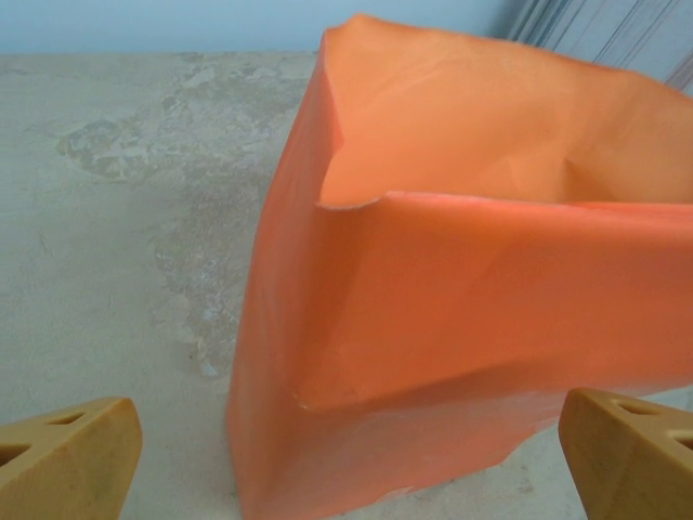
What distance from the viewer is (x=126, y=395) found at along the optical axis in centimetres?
24.0

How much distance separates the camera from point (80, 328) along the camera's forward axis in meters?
0.25

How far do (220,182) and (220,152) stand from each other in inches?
1.60

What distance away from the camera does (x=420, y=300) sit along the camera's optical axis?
0.08m

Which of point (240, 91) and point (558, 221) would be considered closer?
point (558, 221)

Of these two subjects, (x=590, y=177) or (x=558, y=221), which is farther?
(x=590, y=177)

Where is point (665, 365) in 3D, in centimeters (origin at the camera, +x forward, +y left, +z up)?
(12.9, -10.0, -3.4)

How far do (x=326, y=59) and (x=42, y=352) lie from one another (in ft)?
0.77

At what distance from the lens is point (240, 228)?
1.097ft

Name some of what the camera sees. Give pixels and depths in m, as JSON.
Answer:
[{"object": "paper", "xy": [466, 303], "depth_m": 0.087}]

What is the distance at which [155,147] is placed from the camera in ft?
1.20

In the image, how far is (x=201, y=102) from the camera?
1.387 feet

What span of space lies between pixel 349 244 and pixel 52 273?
27.2cm

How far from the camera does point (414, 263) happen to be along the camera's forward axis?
0.250 feet

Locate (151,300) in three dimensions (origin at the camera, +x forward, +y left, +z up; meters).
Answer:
(0.275, 0.125, -0.028)

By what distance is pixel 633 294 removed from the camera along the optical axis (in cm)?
10.0

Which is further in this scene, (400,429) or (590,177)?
(590,177)

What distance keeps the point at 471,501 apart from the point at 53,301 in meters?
0.28
